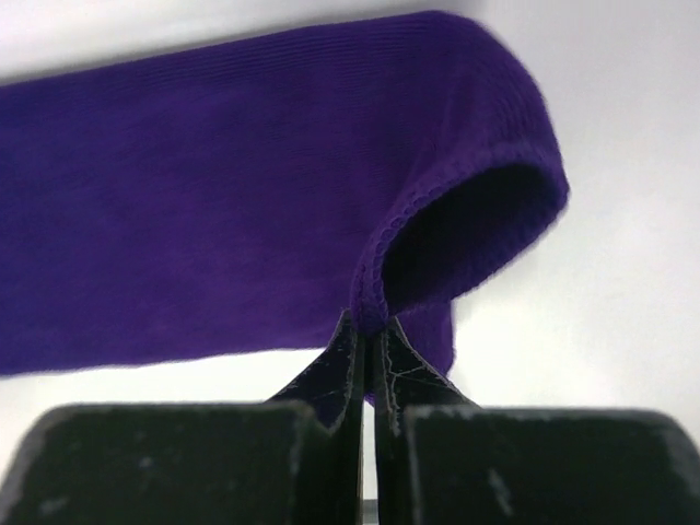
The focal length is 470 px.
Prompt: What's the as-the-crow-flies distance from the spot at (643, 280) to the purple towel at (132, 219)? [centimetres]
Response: Roughly 23.1 cm.

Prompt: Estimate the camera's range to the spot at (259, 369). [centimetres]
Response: Roughly 26.7 cm from the viewpoint.

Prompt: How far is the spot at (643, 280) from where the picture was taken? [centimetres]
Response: Depth: 21.0 cm.

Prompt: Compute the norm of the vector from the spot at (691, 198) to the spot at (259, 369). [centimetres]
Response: Roughly 22.3 cm.

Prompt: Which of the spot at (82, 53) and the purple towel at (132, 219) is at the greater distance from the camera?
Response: It's the purple towel at (132, 219).

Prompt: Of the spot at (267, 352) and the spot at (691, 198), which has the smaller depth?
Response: Looks like the spot at (691, 198).

